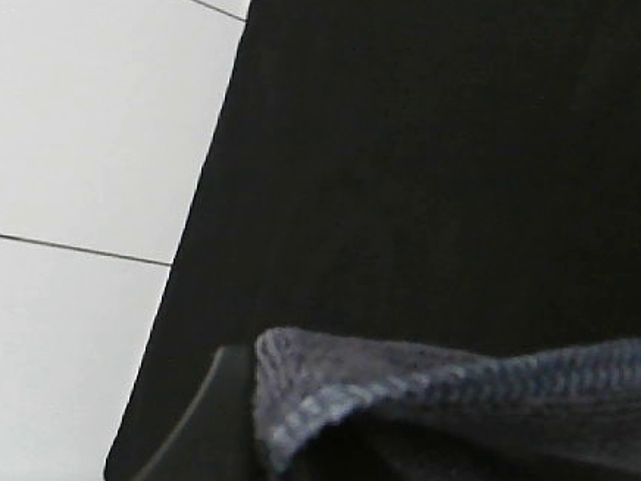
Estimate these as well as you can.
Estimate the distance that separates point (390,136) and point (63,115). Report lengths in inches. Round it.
The actual distance between point (390,136) and point (63,115) is close to 16 in.
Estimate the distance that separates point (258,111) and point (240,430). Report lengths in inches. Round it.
The actual distance between point (258,111) and point (240,430) is close to 36 in.
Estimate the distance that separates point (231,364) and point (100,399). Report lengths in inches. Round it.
The actual distance between point (231,364) and point (100,399) is close to 39 in.
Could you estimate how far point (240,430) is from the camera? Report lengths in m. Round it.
In this image, the depth of point (240,430) is roughly 0.09 m.
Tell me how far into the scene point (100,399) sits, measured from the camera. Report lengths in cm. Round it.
Along the camera's viewing axis, point (100,399) is 103 cm out.
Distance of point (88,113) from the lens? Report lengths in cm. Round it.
Along the camera's viewing axis, point (88,113) is 90 cm out.
